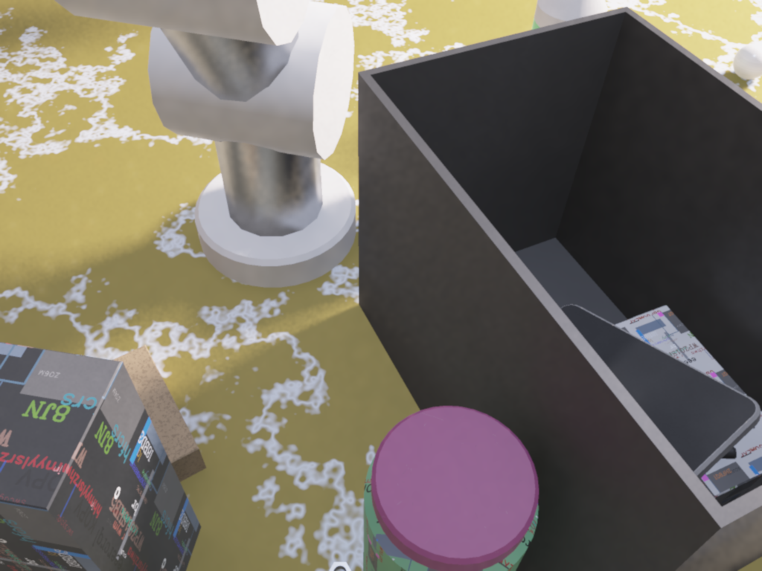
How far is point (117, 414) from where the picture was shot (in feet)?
0.990

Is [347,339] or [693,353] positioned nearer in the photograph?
[693,353]

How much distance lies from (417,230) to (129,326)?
0.921 feet

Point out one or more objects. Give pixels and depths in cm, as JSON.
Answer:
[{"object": "jar", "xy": [449, 495], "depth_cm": 30.6}]

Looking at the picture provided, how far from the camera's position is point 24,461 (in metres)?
0.268

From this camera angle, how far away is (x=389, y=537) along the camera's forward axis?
304mm

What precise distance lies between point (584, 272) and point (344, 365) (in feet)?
0.750

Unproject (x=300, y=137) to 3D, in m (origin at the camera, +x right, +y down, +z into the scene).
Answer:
(-0.055, -0.102, 0.468)

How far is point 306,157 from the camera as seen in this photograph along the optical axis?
0.529 meters

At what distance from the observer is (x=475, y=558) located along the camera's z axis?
28.9 cm

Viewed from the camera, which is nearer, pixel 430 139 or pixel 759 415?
pixel 759 415

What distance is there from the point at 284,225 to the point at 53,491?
0.333m

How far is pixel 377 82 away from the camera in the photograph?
0.408 metres

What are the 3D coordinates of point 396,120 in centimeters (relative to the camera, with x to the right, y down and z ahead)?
(0.9, -9.0, 37.4)

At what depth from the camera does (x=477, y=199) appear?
53.2 cm

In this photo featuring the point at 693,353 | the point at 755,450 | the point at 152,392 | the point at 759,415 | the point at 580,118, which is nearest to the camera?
the point at 759,415

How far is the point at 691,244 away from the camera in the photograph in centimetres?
47.1
